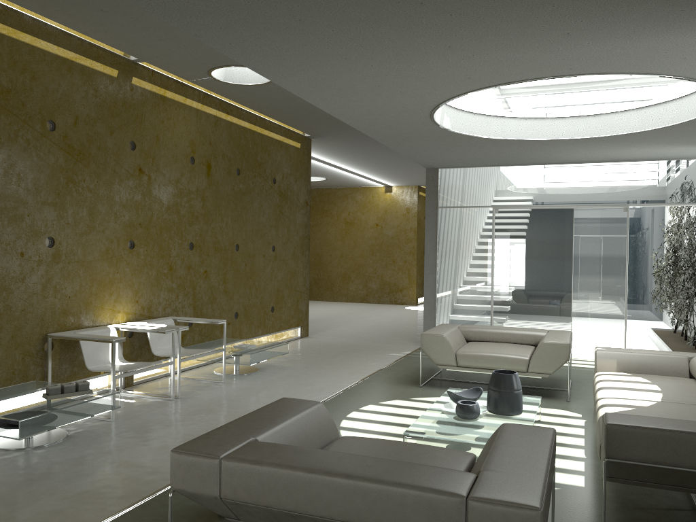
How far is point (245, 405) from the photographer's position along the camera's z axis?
5475 mm

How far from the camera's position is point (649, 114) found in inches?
240

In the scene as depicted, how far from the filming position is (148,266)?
6356 millimetres

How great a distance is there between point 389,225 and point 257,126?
878cm

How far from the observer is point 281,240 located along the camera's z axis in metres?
9.12

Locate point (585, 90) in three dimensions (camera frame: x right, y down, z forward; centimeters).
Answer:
(224, -161, 569)

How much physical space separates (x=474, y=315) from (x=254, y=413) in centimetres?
626

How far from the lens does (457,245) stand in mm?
8938

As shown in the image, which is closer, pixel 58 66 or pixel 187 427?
pixel 187 427

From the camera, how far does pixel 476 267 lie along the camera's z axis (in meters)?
8.84

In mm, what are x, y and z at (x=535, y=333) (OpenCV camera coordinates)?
(2055, 795, 6616)

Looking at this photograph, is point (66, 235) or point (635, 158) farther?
point (635, 158)

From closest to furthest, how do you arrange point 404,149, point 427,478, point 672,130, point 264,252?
point 427,478
point 672,130
point 404,149
point 264,252

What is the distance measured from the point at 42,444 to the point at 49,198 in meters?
2.09

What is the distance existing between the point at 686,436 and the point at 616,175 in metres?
6.00

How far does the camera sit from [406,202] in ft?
54.5

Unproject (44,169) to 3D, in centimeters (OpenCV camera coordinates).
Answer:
(-257, -78, 511)

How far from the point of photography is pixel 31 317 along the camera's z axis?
5.02m

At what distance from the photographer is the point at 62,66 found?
17.3 feet

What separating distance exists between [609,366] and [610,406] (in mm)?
1421

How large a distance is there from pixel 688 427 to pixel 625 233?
5.69 meters

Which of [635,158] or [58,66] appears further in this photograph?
[635,158]

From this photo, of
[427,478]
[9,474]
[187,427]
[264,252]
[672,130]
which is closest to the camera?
[427,478]
